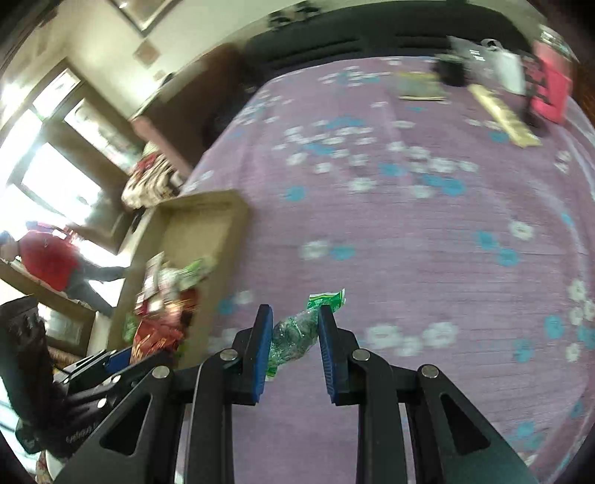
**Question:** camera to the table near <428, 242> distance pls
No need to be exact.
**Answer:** 19 cm

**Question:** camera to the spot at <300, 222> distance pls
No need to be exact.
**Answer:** 26 cm

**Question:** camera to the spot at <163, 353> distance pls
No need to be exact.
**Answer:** 15 cm

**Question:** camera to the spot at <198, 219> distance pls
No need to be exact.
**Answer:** 34 cm

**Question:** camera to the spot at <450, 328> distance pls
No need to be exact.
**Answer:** 15 cm

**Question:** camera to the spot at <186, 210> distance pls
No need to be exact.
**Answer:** 35 cm

